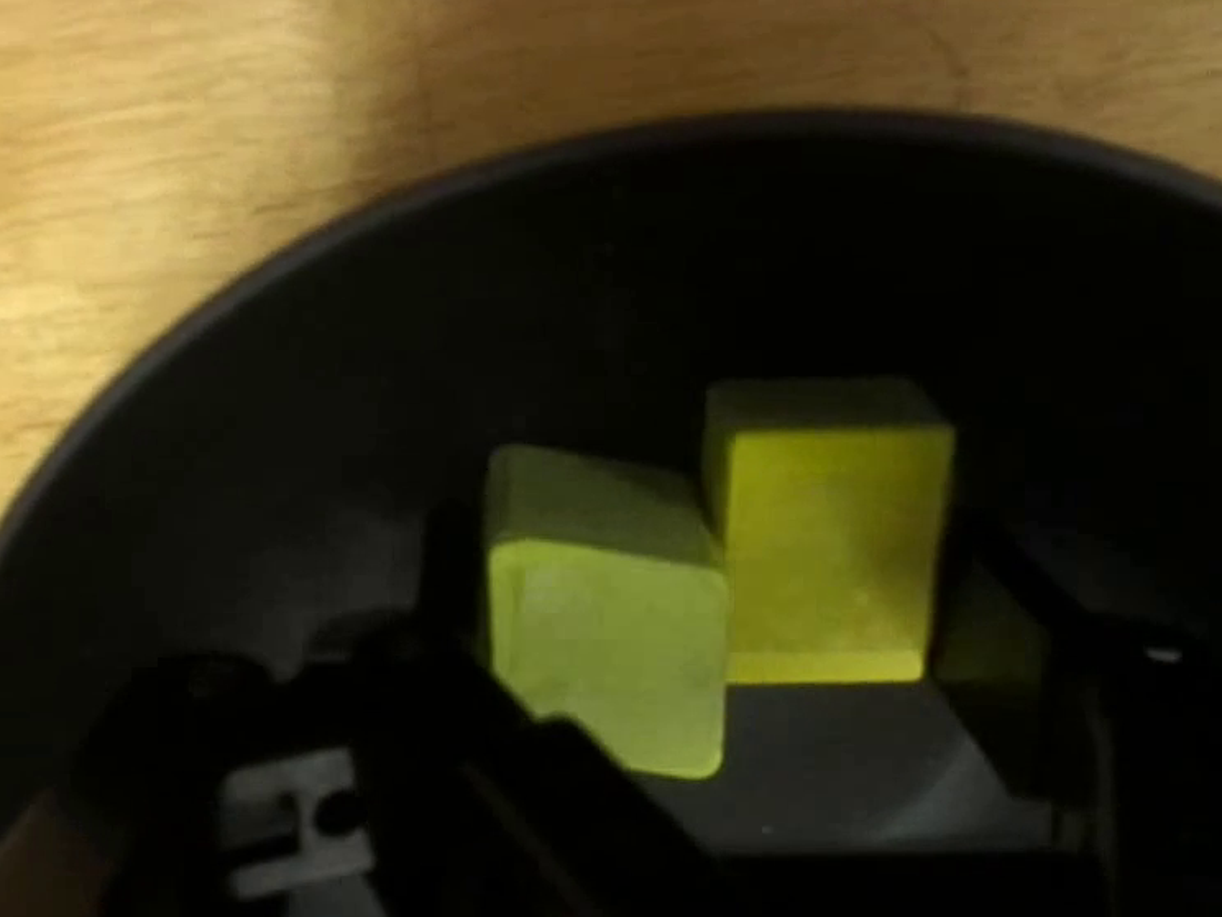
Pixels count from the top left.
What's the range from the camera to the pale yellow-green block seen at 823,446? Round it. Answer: 14 centimetres.
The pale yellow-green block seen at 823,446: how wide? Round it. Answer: 3 centimetres.
